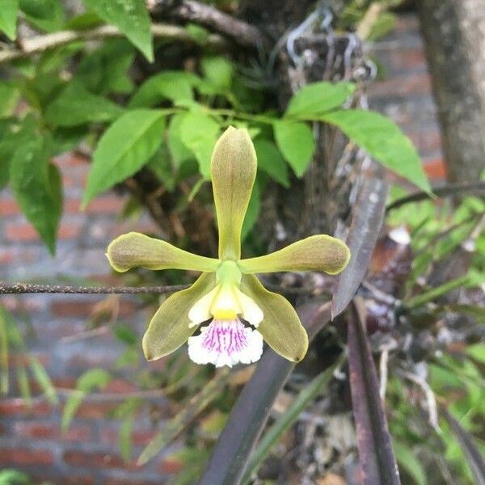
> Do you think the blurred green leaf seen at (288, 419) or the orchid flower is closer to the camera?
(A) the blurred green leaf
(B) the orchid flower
(B)
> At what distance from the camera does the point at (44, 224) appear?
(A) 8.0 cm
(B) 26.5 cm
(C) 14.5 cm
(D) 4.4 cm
(B)
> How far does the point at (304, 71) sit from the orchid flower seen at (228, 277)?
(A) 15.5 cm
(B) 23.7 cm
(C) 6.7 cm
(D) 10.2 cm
(D)
